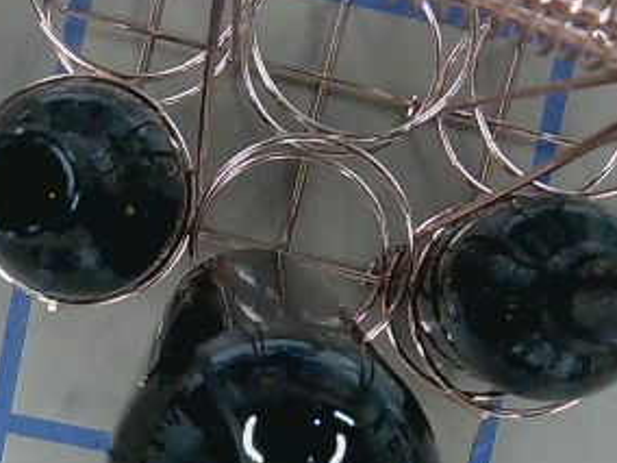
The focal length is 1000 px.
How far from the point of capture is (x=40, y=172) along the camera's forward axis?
24.0 cm

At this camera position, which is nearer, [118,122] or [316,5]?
[118,122]

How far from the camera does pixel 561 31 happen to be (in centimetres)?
20.2

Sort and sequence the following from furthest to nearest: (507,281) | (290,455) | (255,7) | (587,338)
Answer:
(255,7), (507,281), (587,338), (290,455)

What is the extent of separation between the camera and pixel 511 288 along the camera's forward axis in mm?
337

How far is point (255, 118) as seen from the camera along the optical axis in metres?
0.497

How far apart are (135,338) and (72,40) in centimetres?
14.7

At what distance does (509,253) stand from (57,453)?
0.830 ft

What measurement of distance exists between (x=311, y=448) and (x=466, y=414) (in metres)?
0.327

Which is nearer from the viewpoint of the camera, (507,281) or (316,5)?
(507,281)

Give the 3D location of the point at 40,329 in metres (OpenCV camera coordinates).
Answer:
(-0.131, 0.047, 0.480)

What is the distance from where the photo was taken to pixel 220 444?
188 mm

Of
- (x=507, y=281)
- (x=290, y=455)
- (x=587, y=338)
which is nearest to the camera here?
(x=290, y=455)

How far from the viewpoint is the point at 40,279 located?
321mm

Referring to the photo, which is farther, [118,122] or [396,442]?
[118,122]

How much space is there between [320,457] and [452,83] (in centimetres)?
34.9

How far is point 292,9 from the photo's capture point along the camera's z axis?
0.500 meters

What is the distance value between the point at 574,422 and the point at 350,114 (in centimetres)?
18.9

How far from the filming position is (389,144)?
501mm

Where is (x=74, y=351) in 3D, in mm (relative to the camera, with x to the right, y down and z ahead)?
(-114, 58, 481)

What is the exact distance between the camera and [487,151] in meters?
0.505

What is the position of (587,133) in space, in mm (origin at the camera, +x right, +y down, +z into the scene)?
(136, -47, 513)

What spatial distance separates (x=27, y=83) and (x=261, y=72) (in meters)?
0.113
